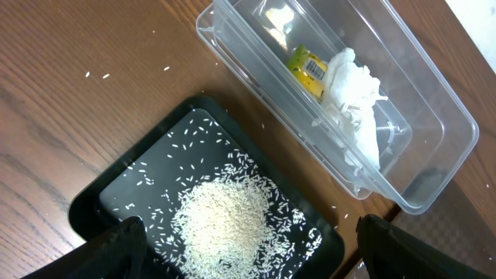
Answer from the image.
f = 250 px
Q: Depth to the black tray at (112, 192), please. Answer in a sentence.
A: Its depth is about 11.1 in.
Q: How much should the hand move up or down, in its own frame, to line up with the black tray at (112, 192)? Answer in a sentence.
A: You'd move 4.1 in down.
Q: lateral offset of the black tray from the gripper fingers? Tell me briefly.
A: Probably 6.0 in to the left.
